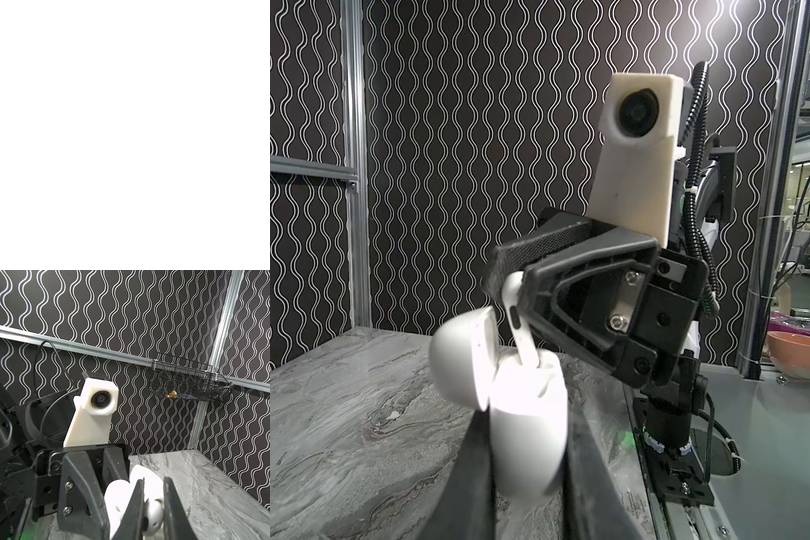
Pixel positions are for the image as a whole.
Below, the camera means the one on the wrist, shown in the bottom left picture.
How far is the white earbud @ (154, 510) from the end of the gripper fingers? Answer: From the end effector fingertips to the white earbud @ (154, 510) it is 0.013 meters.
